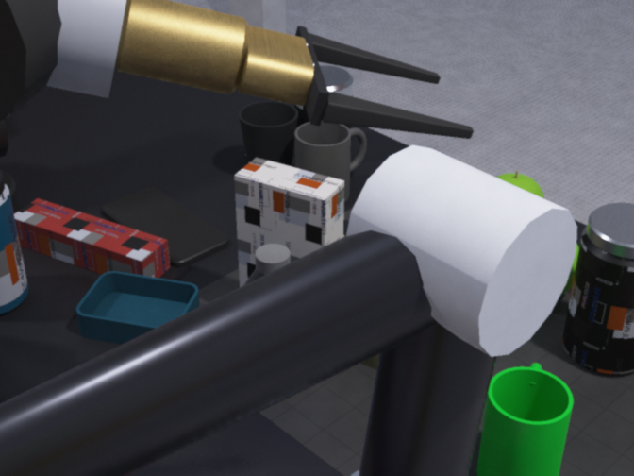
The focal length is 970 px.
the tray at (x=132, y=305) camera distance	38.8 in.
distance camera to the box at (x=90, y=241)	40.2 in.
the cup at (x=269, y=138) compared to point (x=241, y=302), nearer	Point (x=241, y=302).
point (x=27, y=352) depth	36.5 in.
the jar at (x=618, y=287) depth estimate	33.3 in.
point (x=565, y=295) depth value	39.7 in.
